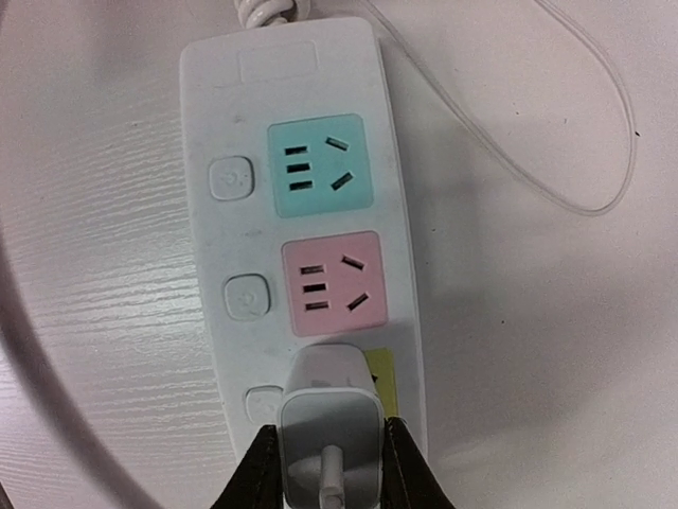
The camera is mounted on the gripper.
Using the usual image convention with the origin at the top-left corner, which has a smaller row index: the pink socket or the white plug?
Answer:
The pink socket
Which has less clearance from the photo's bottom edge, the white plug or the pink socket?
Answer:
The white plug
